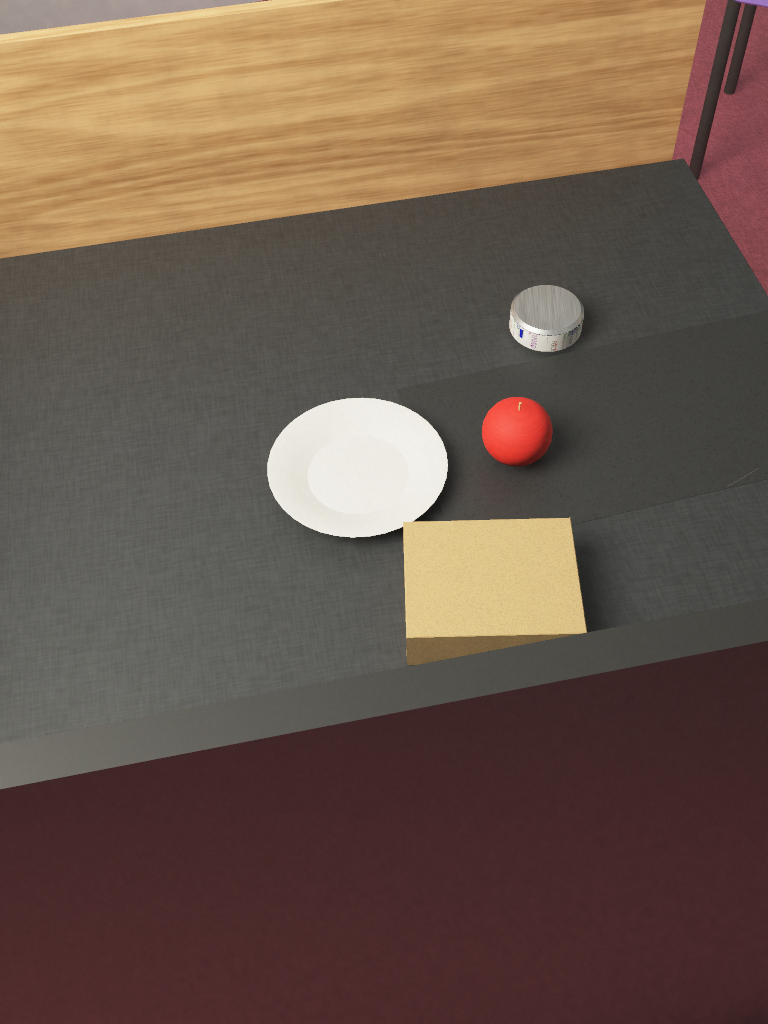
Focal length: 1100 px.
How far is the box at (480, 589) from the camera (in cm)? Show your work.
Real size ≈ 16.2 cm
Edges: (405, 593), (579, 584)
Apparent size = √((579 − 405)² + (593 − 584)²) = 174 px
Depth = focal length × real size ÷ apparent size = 1100 × 16.2 ÷ 174 = 102.4 cm
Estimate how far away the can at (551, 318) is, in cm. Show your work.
Real size ≈ 8.2 cm
Edges: (510, 318), (582, 318)
Apparent size = 582 − 510 = 72 px
Depth = focal length × real size ÷ apparent size = 1100 × 8.2 ÷ 72 = 125.3 cm
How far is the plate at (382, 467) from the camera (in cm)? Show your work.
Real size ≈ 18.9 cm
Edges: (268, 467), (447, 467)
Apparent size = 447 − 268 = 179 px
Depth = focal length × real size ÷ apparent size = 1100 × 18.9 ÷ 179 = 116.1 cm
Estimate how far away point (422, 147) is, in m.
1.467
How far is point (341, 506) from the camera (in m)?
1.146
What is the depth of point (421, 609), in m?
1.012
